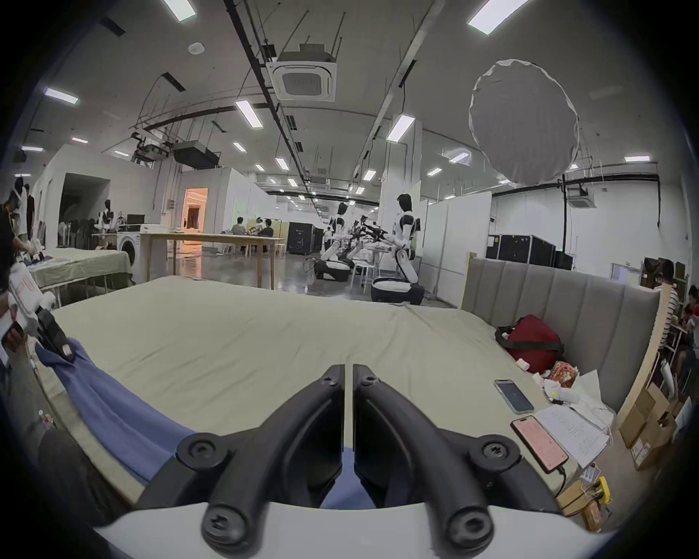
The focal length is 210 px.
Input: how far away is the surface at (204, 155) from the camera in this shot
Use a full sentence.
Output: The depth of the surface at (204, 155) is 4.74 metres.
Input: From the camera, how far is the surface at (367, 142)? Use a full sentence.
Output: The camera sees the surface at (367, 142) at a depth of 5.79 metres.
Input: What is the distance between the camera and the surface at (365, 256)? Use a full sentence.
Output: The picture puts the surface at (365, 256) at a depth of 5.23 metres.
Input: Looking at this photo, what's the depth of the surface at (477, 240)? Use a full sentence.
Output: The z-distance from the camera to the surface at (477, 240) is 2.50 metres.
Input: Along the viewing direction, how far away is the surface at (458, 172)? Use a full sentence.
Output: The distance from the camera to the surface at (458, 172) is 6.99 metres.
